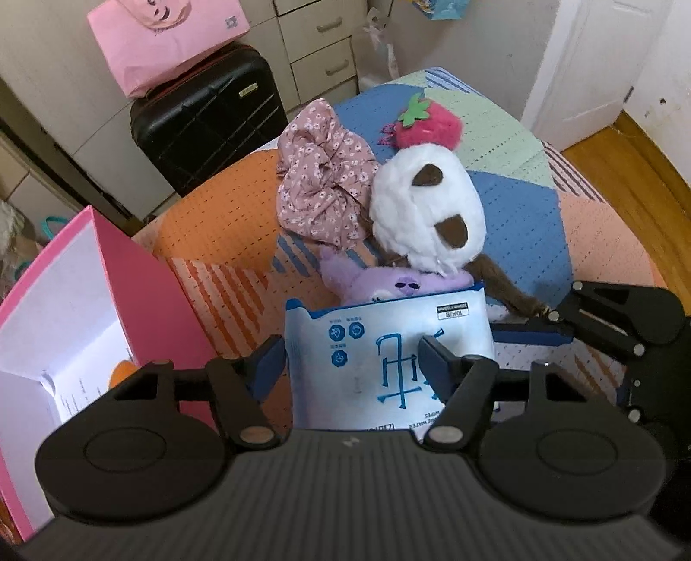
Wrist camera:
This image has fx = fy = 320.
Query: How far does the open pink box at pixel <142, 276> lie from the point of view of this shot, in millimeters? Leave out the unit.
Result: 172
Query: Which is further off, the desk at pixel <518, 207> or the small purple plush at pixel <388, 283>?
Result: desk
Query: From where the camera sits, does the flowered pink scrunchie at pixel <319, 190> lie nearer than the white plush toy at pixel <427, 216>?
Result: no
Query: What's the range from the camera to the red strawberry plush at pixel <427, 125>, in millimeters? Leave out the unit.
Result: 241
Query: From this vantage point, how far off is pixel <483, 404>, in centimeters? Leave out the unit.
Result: 7.2
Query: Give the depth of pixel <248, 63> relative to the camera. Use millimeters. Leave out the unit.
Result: 595
